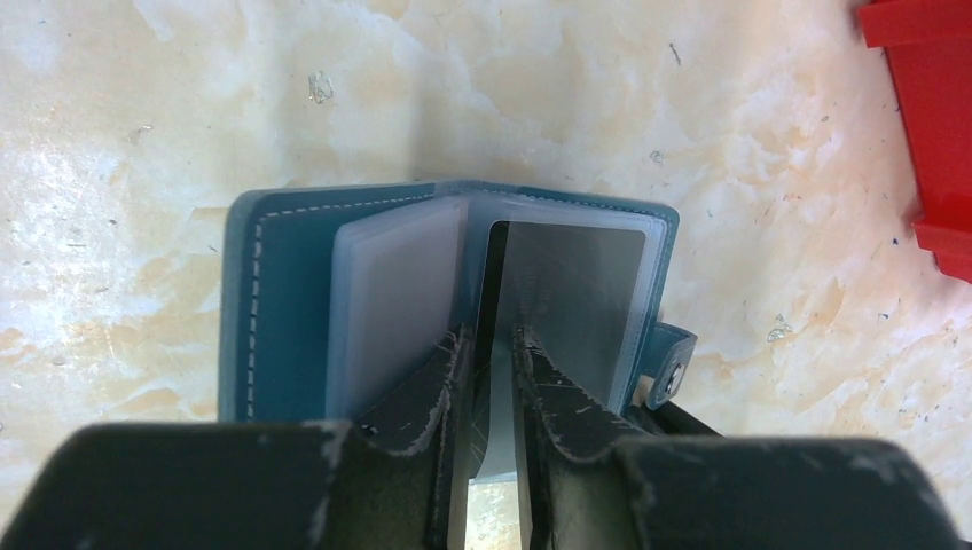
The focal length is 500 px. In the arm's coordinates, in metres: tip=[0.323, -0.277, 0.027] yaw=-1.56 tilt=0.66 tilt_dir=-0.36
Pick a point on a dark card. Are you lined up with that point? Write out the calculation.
Dark card: at (573, 292)
Spot straight below the gripper: (494, 339)
Gap right in the picture ≈ 0.023 m
Gap up in the picture ≈ 0.014 m
Picture right, in the arm's axes = (cos(yaw), sin(yaw)) = (cos(-1.56), sin(-1.56)) = (0.011, -1.000)
Picture up, in the arm's axes = (-sin(yaw), cos(yaw)) = (1.000, 0.011)
Move = gap right × picture right + gap up × picture up = 0.023 × (0.011, -1.000) + 0.014 × (1.000, 0.011) = (0.014, -0.023) m
Goal = tip + move = (0.323, -0.277) + (0.014, -0.023) = (0.337, -0.300) m
Distance to move = √(0.014² + (-0.023)²) = 0.027 m
Lined up (within 0.02 m)? 0.027 ≥ 0.02, so no
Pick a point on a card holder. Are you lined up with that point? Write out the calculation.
Card holder: at (275, 298)
Spot straight below the gripper: (494, 339)
Gap right in the picture ≈ -0.054 m
Gap up in the picture ≈ 0.030 m
Picture right, in the arm's axes = (cos(yaw), sin(yaw)) = (cos(-1.56), sin(-1.56)) = (0.011, -1.000)
Picture up, in the arm's axes = (-sin(yaw), cos(yaw)) = (1.000, 0.011)
Move = gap right × picture right + gap up × picture up = -0.054 × (0.011, -1.000) + 0.030 × (1.000, 0.011) = (0.029, 0.054) m
Goal = tip + move = (0.323, -0.277) + (0.029, 0.054) = (0.352, -0.223) m
Distance to move = √(0.029² + 0.054²) = 0.061 m
Lined up (within 0.02 m)? 0.061 ≥ 0.02, so no
